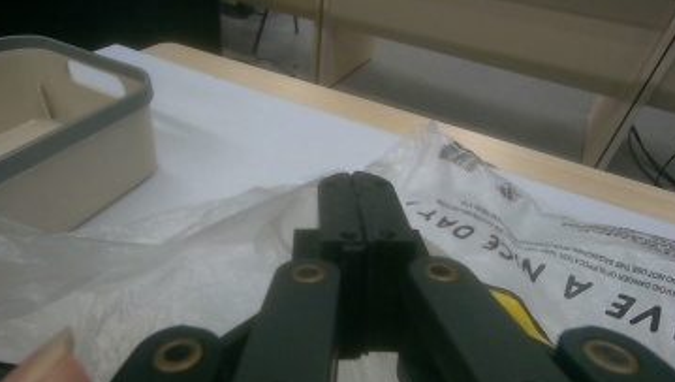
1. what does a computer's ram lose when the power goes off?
the data stored in it
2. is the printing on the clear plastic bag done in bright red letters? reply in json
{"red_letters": false, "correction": "the big letters on the bag are dark, black or grey, not bright red"}
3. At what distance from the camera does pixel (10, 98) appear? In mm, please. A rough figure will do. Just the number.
394
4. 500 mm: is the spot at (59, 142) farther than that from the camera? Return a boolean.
false
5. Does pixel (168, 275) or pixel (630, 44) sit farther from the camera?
pixel (630, 44)
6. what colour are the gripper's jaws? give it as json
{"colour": "black"}
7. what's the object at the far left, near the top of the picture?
a beige plastic basket
